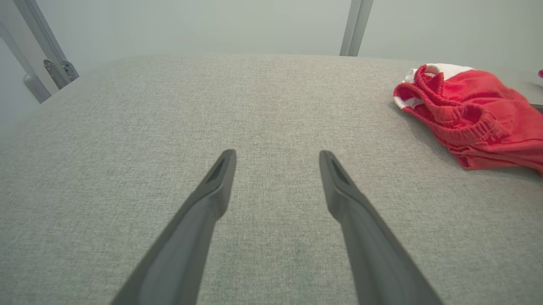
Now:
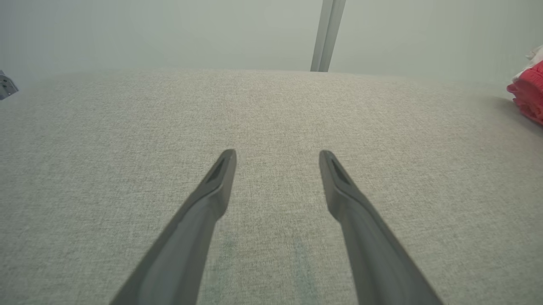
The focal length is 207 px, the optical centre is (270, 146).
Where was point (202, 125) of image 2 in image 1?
[250, 95]
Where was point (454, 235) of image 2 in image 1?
[463, 185]
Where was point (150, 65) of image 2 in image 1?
[190, 51]
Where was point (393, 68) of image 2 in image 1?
[425, 56]
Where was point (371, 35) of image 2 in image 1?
[403, 22]
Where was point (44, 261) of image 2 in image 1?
[145, 179]
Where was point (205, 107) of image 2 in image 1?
[250, 82]
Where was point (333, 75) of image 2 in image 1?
[362, 59]
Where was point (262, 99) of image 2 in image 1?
[297, 77]
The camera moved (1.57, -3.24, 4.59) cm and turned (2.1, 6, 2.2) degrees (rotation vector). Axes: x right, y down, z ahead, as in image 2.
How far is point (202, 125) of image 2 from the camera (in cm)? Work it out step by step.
Match in image 1: (250, 95)
Lens distortion: small
Without the rotation = (250, 95) rotated by (-2.1, -6, -2.2) degrees = (226, 103)
Parallax in x = 226 − 202 = 24 px
Pixels from centre = 226 − 270 = -44 px
Depth = (focal length × move right − pixels from centre × move ahead) ÷ parallax = (207 × 1.57 − (-44) × 4.59) ÷ 24 = (324.99 − (-201.96)) ÷ 24 = 526.95 ÷ 24 = 22.0 cm
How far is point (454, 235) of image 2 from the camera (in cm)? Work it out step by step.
Match in image 1: (463, 185)
Lens distortion: too large to triangulate
Estimated depth ≈ 15.2 cm
